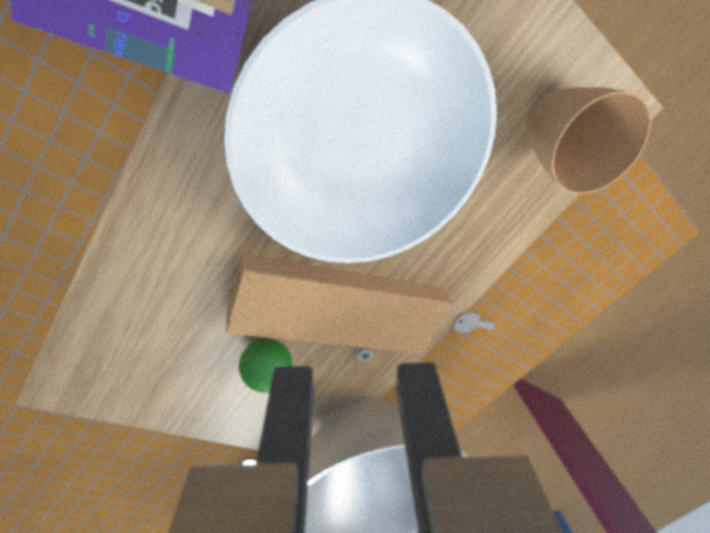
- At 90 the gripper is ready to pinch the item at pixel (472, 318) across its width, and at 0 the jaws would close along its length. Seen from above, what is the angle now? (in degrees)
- 22°
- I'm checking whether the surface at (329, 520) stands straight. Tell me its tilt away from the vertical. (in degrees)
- 23°
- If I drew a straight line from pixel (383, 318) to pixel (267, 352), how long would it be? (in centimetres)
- 9.4 cm
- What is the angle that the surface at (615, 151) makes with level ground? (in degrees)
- 80°
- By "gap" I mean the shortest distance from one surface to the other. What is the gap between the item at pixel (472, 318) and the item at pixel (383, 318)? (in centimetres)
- 3.0 cm
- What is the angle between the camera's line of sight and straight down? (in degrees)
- 38°
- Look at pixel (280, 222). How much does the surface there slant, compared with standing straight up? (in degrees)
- 37°
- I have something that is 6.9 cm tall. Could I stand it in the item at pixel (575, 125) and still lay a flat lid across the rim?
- no
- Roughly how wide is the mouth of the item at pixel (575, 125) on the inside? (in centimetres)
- 6.1 cm
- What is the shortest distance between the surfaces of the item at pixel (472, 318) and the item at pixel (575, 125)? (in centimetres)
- 14.8 cm
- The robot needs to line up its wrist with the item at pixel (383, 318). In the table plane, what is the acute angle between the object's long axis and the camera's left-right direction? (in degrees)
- 21°
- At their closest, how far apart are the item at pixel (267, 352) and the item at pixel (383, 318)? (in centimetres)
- 0.9 cm
